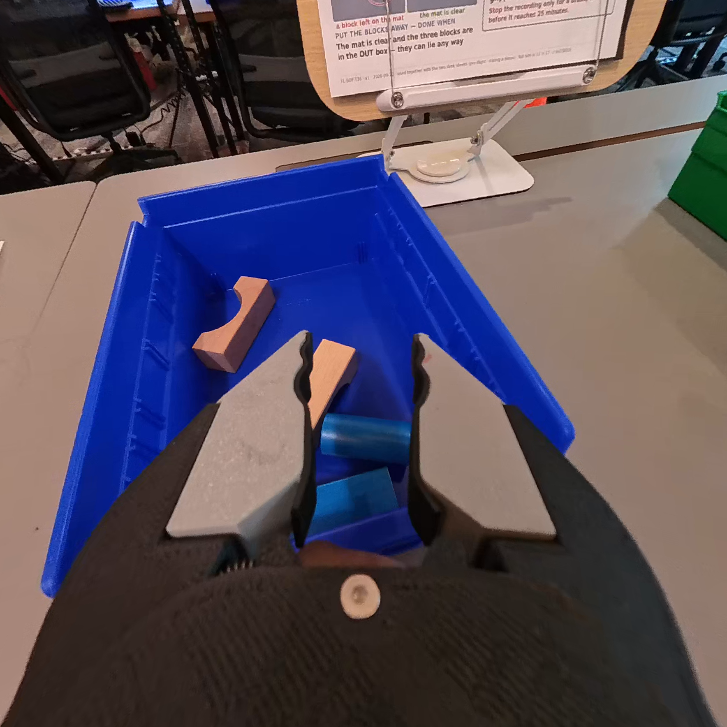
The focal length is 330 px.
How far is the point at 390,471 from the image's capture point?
23.7cm

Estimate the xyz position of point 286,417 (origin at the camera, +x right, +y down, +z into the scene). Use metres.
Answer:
(-0.021, 0.015, 0.089)

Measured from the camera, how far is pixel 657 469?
0.229 m

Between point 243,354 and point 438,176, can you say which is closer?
point 243,354

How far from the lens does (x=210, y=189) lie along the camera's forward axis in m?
0.281

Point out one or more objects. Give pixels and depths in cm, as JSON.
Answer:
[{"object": "white stand", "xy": [460, 171], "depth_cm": 46.3}, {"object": "light blue block", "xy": [353, 498], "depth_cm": 20.7}, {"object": "blue bin", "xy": [473, 299], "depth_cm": 19.3}, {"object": "blue cylinder", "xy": [364, 438], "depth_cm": 21.9}, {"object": "wooden arch block", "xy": [236, 325], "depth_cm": 28.3}, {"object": "green bin", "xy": [725, 171], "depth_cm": 34.6}]

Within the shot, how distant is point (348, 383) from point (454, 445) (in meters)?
0.195

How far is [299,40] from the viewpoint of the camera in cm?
122.5

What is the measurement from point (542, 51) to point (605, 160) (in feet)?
0.783

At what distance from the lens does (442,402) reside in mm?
94

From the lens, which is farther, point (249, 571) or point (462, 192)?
point (462, 192)

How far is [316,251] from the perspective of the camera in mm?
347

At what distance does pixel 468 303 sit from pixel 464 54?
0.271m

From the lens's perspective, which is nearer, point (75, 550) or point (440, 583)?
point (440, 583)

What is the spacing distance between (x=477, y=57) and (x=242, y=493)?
413 millimetres

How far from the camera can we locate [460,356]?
21.6 cm

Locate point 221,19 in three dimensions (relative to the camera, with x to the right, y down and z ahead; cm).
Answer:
(-53.0, -128.1, 124.4)

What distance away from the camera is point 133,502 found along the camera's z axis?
0.219 ft
